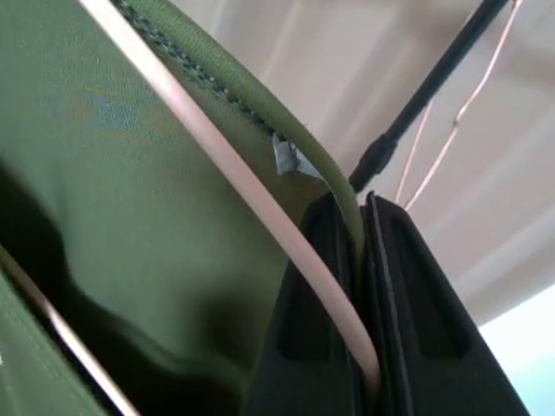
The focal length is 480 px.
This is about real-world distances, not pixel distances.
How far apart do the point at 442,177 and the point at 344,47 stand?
1.267 ft

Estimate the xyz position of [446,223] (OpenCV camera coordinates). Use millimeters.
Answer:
(395, 37, 1094)

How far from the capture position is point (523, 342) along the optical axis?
1121 mm

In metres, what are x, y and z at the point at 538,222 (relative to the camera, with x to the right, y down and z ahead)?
(0.576, 0.031, 1.016)

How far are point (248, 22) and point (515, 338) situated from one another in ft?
3.173

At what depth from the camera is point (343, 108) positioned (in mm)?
911

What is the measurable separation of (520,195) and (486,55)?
1.130 feet

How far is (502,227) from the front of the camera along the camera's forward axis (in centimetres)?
106.3

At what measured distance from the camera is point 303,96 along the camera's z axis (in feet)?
2.909

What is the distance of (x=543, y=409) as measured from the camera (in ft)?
3.263

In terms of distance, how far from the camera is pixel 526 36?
0.758 m

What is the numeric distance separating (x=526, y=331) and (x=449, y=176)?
1.507 feet

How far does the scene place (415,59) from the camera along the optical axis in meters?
0.814

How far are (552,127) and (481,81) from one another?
0.171 m

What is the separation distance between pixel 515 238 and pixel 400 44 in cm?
56.5

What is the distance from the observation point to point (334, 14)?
2.424ft

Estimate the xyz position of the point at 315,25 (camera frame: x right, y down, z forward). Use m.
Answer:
(0.060, -0.283, 0.758)

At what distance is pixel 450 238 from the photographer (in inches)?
44.64
